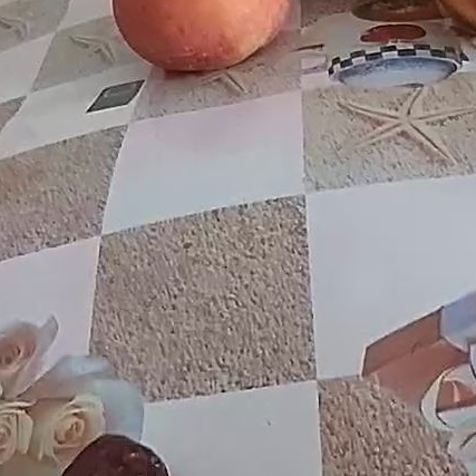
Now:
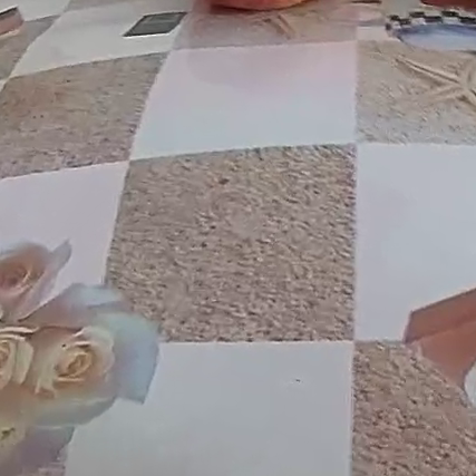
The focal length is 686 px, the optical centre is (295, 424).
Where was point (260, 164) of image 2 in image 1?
[219, 224]
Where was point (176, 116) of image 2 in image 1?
[140, 185]
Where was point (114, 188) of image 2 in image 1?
[90, 263]
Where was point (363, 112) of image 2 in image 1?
[310, 161]
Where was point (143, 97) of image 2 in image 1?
[108, 172]
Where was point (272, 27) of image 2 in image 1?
[222, 86]
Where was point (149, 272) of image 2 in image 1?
[129, 338]
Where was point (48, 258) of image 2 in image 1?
[38, 334]
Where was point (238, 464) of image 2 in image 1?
out of view
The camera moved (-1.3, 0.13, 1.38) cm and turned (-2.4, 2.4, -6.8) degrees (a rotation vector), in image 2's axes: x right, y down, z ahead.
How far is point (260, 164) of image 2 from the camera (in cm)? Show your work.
Match in image 1: (219, 224)
Lens distortion: too large to triangulate
Depth: about 17.7 cm
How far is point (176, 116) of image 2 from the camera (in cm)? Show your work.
Match in image 1: (140, 185)
Lens distortion: too large to triangulate
Depth: about 19.1 cm
